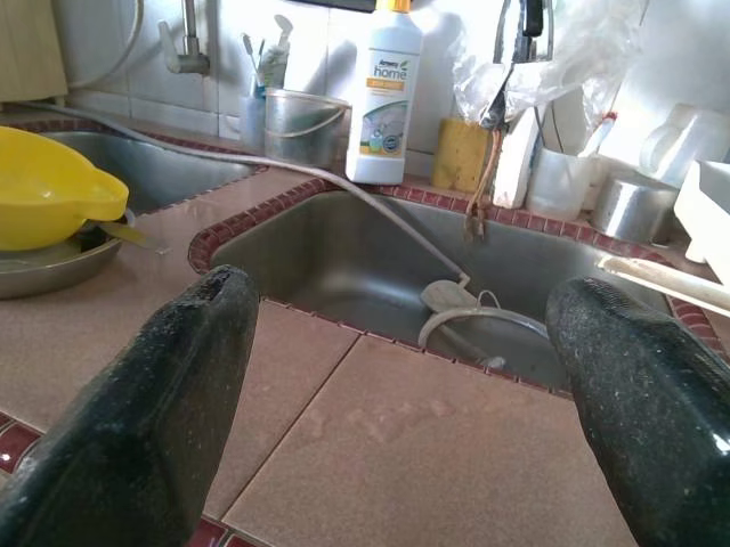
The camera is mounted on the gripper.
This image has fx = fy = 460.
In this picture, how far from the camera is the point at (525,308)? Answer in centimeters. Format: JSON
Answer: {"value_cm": 58.4}
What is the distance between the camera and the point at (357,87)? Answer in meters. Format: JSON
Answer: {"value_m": 0.556}
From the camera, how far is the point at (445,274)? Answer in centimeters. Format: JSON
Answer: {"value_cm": 60.3}
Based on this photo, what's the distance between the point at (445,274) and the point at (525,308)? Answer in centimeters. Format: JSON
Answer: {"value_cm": 10.9}
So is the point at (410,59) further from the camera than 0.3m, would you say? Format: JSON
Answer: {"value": true}
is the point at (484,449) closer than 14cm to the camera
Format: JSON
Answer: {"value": false}
